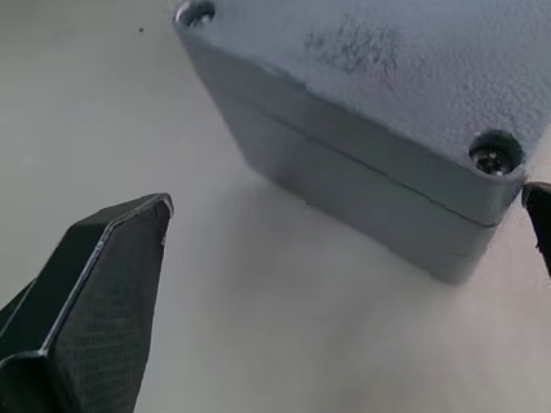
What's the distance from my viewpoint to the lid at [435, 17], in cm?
It's 8.9 cm away.
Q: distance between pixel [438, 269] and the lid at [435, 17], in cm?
The distance is about 5.9 cm.
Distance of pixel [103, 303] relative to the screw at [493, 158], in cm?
It's about 6.3 cm.
